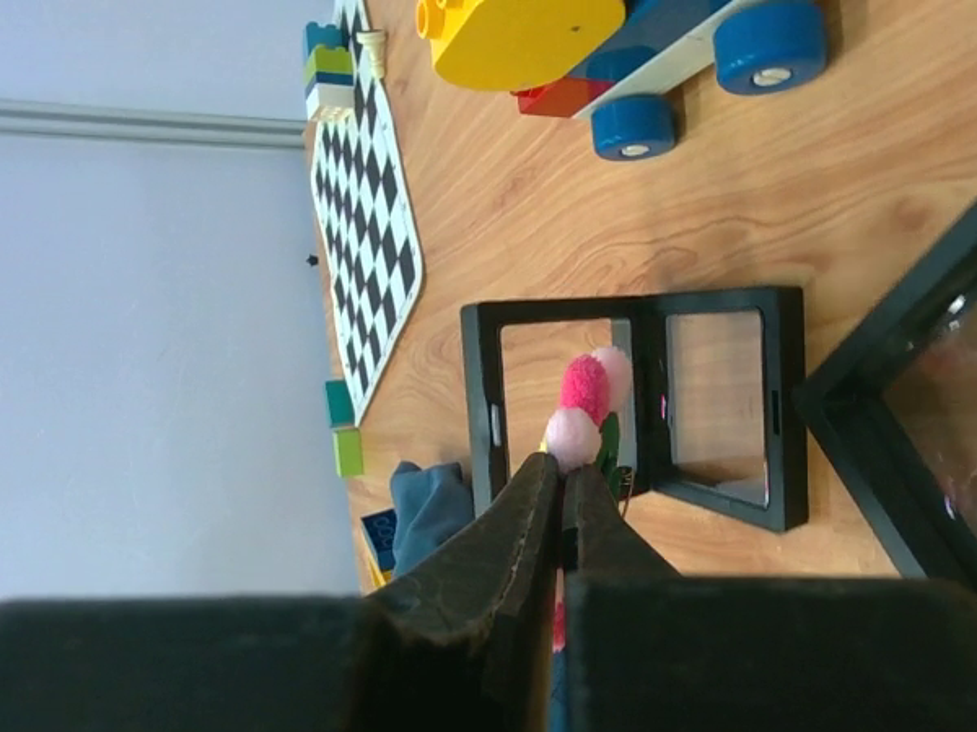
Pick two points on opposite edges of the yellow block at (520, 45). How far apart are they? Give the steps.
Physical span ≈ 4.2 cm
Edge pixels: (432, 45), (598, 45)
Span in the image = 598 − 432 = 166 px
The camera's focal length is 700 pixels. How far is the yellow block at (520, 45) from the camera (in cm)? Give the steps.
Depth = focal length × physical span / span in the image = 700 × 4.2 / 166 = 17.7 cm
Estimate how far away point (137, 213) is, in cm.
84.1
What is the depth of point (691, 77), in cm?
22.2
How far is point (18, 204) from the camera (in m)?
0.786
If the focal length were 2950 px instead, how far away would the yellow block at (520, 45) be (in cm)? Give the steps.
Depth = focal length × physical span / span in the image = 2950 × 4.2 / 166 = 74.6 cm
